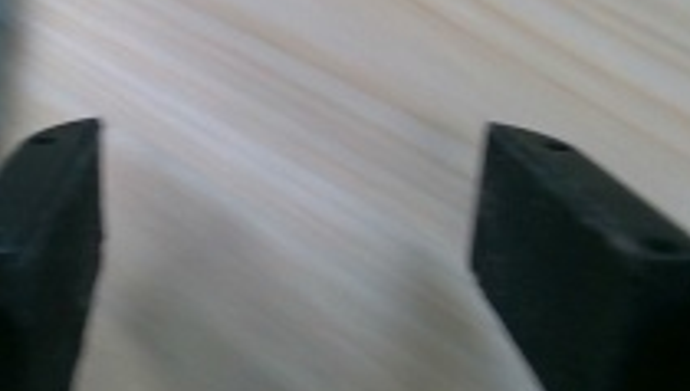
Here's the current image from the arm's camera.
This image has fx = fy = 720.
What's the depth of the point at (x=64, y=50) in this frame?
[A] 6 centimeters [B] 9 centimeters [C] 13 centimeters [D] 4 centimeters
[C]
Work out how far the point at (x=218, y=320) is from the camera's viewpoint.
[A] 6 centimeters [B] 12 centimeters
[B]
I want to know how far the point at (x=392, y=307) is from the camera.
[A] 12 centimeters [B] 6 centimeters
[A]
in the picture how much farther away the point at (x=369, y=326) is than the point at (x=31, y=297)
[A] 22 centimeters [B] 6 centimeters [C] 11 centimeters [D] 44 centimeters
[B]
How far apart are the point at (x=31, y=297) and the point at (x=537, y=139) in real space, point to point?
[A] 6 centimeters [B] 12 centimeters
[A]
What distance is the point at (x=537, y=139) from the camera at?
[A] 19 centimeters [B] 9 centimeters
[B]
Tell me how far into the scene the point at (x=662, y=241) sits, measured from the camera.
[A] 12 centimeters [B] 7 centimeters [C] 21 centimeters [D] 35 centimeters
[B]
